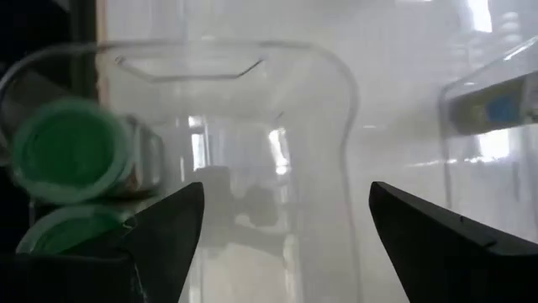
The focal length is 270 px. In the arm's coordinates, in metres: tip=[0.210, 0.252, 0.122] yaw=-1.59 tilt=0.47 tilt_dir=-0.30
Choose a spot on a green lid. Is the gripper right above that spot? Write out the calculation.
Green lid: at (70, 141)
Going straight down, the gripper lands at: (258, 186)
Error right in the image ≈ -0.090 m
Error up in the image ≈ 0.023 m
Image right, in the arm's axes = (cos(yaw), sin(yaw)) = (cos(-1.59), sin(-1.59)) = (-0.019, -1.000)
Image up, in the arm's axes = (-sin(yaw), cos(yaw)) = (1.000, -0.019)
Move = error right · image right + error up · image up = -0.090 · (-0.019, -1.000) + 0.023 · (1.000, -0.019) = (0.025, 0.090) m
Goal = tip + move = (0.210, 0.252) + (0.025, 0.090) = (0.235, 0.342) m
Length of the move = √(0.025² + 0.090²) = 0.093 m
Lined up (within 0.02 m)? 0.093 ≥ 0.02, so no
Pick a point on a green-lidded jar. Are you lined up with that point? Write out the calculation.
Green-lidded jar: at (73, 224)
Going straight down, the gripper lands at: (258, 186)
Error right in the image ≈ -0.089 m
Error up in the image ≈ -0.011 m
Image right, in the arm's axes = (cos(yaw), sin(yaw)) = (cos(-1.59), sin(-1.59)) = (-0.019, -1.000)
Image up, in the arm's axes = (-sin(yaw), cos(yaw)) = (1.000, -0.019)
Move = error right · image right + error up · image up = -0.089 · (-0.019, -1.000) + (-0.011) · (1.000, -0.019) = (-0.009, 0.089) m
Goal = tip + move = (0.210, 0.252) + (-0.009, 0.089) = (0.201, 0.341) m
Length of the move = √((-0.009)² + 0.089²) = 0.089 m
Lined up (within 0.02 m)? 0.089 ≥ 0.02, so no
